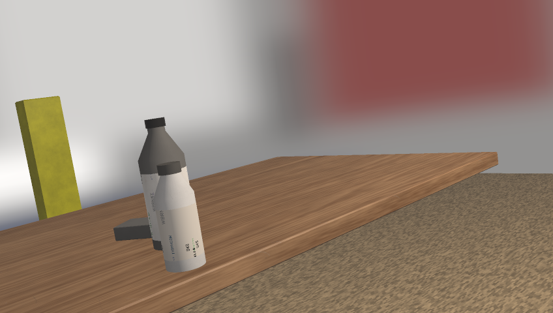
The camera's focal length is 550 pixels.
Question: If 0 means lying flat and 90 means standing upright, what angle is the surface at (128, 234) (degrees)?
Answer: 90

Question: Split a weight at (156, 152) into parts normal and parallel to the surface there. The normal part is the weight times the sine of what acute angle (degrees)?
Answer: 30

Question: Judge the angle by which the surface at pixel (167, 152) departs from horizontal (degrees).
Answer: 60

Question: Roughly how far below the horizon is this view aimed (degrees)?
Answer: 7

